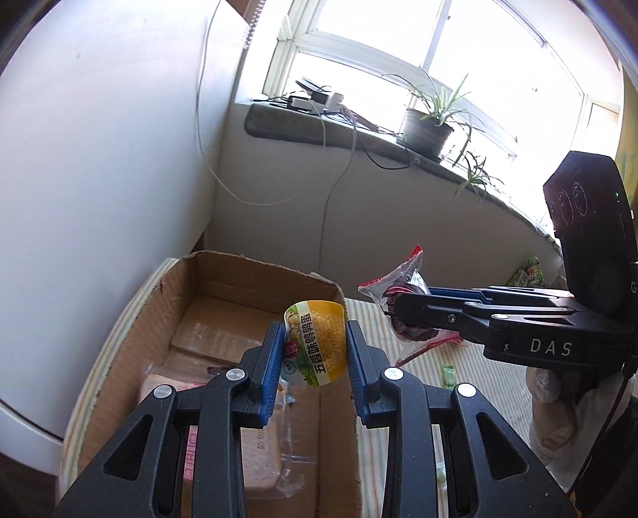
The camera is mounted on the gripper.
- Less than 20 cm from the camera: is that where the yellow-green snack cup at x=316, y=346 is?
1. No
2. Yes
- 2.
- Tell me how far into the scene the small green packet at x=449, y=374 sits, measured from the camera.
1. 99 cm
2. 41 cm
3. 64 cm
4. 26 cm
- 4.
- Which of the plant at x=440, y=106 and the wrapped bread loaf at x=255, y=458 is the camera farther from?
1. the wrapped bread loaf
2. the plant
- 2.
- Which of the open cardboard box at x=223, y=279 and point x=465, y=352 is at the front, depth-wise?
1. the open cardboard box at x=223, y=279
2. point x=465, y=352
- 1.
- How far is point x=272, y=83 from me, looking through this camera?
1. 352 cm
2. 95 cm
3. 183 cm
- 2.
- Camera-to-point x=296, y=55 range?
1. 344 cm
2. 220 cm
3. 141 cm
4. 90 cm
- 4.
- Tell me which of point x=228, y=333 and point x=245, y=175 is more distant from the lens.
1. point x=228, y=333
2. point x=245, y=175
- 2.
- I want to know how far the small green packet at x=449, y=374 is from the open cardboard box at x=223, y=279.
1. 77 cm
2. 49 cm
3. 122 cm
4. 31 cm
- 4.
